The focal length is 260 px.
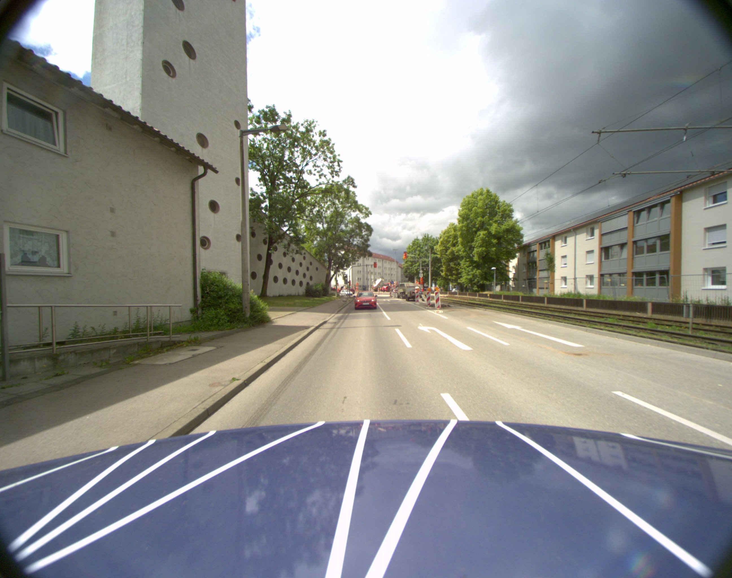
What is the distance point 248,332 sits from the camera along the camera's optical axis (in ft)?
30.9

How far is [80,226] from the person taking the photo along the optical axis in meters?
6.16

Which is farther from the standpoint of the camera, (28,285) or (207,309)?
(207,309)

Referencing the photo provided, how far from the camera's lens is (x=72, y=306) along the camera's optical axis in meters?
6.02

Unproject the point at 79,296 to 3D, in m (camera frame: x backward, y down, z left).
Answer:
(-6.16, 0.11, 6.90)

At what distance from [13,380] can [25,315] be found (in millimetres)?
1647

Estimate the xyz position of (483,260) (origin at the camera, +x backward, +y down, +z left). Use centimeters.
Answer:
(-4058, -493, -1823)

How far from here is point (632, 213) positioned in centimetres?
2163

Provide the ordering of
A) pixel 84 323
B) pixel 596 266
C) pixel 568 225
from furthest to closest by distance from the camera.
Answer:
1. pixel 568 225
2. pixel 596 266
3. pixel 84 323

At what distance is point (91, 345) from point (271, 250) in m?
24.7

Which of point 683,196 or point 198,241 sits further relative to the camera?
point 683,196

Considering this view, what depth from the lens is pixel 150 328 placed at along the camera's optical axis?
765 centimetres

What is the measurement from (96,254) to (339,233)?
4239 centimetres

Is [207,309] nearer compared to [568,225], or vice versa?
[207,309]

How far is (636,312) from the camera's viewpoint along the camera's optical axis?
1316 centimetres

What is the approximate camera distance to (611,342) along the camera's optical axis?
23.1ft

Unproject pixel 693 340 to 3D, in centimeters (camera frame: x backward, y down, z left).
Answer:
(-781, 149, -992)

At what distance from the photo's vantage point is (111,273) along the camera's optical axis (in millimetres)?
6807

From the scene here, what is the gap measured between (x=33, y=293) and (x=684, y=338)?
17.6 m

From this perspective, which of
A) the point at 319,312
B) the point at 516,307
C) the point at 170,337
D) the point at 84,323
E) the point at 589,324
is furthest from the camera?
the point at 516,307

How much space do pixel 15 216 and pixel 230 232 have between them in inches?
685

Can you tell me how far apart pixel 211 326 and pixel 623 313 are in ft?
65.2

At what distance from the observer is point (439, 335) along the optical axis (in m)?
9.21
